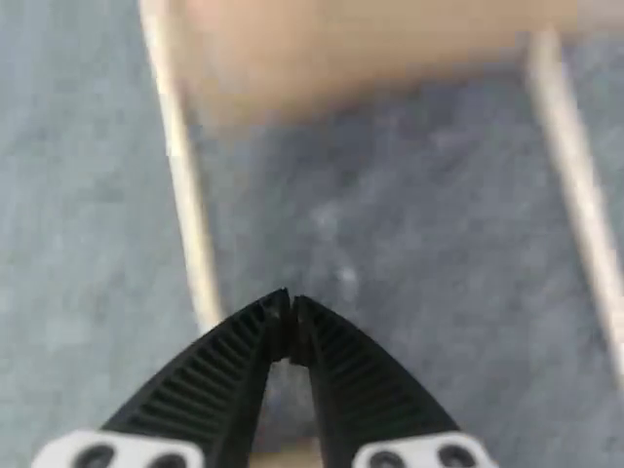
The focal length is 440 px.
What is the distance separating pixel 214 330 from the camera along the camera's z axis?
10.8 cm

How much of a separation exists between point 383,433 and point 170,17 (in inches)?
4.78

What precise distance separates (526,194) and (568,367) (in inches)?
1.94

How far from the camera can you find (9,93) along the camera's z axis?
0.133 meters

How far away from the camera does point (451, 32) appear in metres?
0.117

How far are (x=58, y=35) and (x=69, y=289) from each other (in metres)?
0.076

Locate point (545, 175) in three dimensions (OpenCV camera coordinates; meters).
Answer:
(0.059, -0.016, 0.117)

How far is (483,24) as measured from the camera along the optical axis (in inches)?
4.56

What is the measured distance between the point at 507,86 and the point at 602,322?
6.8cm

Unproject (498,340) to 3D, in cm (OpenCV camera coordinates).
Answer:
(4.9, 3.0, 12.3)

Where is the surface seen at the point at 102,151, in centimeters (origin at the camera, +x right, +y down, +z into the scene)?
(-6.5, -2.5, 13.2)

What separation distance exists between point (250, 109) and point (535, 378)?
0.110 m

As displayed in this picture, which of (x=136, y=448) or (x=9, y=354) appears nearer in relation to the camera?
(x=136, y=448)

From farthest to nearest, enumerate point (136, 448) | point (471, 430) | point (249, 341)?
1. point (471, 430)
2. point (249, 341)
3. point (136, 448)

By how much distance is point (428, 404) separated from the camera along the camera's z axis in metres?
0.088

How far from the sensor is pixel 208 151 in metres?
0.128

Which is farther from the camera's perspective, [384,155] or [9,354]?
[9,354]

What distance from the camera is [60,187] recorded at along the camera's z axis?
135mm

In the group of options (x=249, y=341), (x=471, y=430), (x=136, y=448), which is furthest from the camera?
(x=471, y=430)

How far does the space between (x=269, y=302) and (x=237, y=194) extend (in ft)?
0.107

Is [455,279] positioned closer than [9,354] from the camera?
Yes

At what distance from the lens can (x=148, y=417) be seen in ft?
0.272

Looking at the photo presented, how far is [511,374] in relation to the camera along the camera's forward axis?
12.4 centimetres
